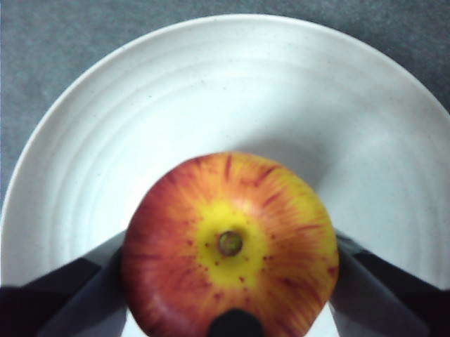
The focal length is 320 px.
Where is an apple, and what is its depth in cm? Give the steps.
Position in the image: (230, 232)
Endpoints: (123, 244), (336, 244)
Span in the image = 336 − 123 = 213 px
Physical span ≈ 6.3 cm
Depth = focal length × physical span ÷ span in the image = 320 × 6.3 ÷ 213 = 9.5 cm
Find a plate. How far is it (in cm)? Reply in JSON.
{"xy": [291, 91], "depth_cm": 14.1}
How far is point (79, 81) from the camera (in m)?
0.13
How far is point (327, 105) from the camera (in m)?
0.14
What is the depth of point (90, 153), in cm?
14.3
